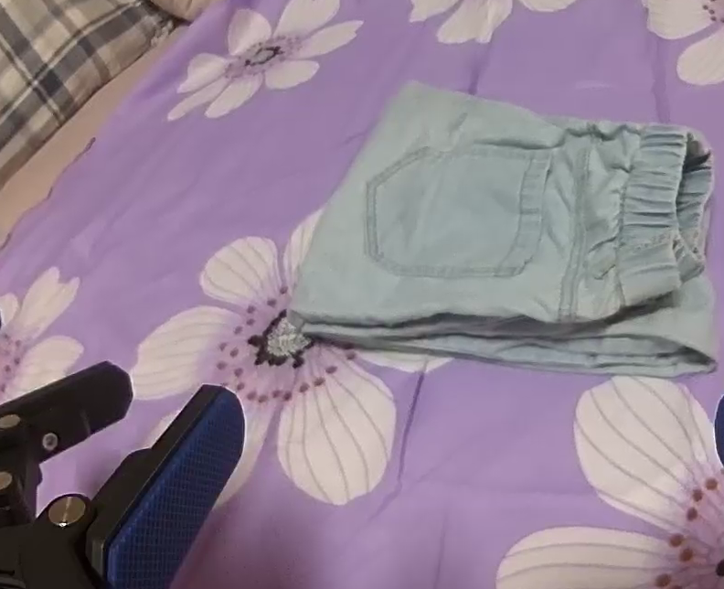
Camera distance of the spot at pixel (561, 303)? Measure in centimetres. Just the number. 25.7
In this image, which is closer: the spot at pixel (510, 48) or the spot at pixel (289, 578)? spot at pixel (289, 578)
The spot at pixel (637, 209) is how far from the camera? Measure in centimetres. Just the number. 26.4
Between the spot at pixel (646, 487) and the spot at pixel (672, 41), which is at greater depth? spot at pixel (672, 41)
